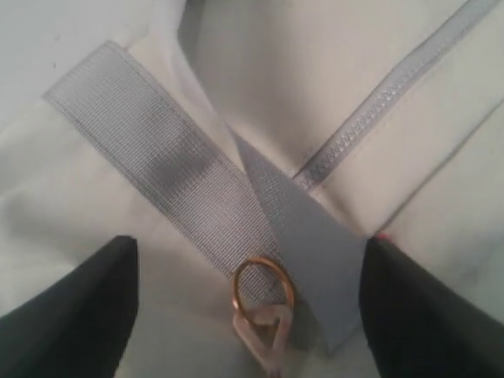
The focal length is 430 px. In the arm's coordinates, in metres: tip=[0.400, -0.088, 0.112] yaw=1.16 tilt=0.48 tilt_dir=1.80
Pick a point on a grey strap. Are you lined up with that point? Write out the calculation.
Grey strap: at (162, 164)
Spot straight below the gripper: (192, 214)
Error right in the image ≈ -0.011 m
Error up in the image ≈ 0.020 m
Image right, in the arm's axes = (cos(yaw), sin(yaw)) = (cos(1.16), sin(1.16)) = (0.399, 0.917)
Image up, in the arm's axes = (-sin(yaw), cos(yaw)) = (-0.917, 0.399)
Move = error right × image right + error up × image up = -0.011 × (0.399, 0.917) + 0.020 × (-0.917, 0.399) = (-0.023, -0.002) m
Goal = tip + move = (0.400, -0.088) + (-0.023, -0.002) = (0.377, -0.090) m
Length of the move = √((-0.023)² + (-0.002)²) = 0.023 m
Lined up (within 0.02 m)? 0.023 ≥ 0.02, so no
